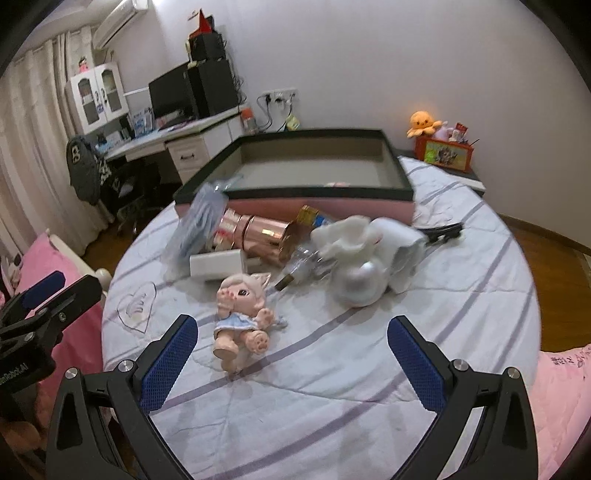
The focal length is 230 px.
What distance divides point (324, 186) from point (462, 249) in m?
0.166

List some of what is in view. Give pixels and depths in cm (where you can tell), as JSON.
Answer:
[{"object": "clear plastic case", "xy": [199, 225]}, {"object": "orange plush", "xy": [423, 123], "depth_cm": 90.3}, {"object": "blue dress", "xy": [241, 318], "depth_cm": 15.1}, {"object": "red box", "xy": [443, 151], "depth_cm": 92.0}, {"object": "white striped cloth", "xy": [332, 362], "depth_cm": 14.7}, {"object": "white figurine", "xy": [358, 266], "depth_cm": 16.1}]

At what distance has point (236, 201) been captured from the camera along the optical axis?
0.237m

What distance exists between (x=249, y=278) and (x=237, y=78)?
1613 millimetres

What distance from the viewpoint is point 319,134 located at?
0.376 metres

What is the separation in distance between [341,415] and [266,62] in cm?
163.0

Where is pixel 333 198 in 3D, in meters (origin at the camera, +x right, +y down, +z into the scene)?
(0.041, -0.053, 0.212)

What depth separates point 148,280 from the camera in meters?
0.229

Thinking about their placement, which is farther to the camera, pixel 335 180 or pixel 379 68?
pixel 379 68

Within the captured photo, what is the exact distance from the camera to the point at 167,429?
0.367ft

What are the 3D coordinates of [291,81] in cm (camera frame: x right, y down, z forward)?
(0.4, -107.3, 112.2)

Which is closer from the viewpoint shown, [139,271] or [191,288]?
[191,288]

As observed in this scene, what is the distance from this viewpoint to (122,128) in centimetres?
167.7

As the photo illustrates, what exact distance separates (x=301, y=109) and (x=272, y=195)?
133.7 centimetres

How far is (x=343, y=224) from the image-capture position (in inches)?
6.34

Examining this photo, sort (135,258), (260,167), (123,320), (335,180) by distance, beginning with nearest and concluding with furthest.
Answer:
1. (123,320)
2. (135,258)
3. (335,180)
4. (260,167)

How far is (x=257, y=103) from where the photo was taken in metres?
1.286

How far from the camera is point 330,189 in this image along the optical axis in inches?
8.18
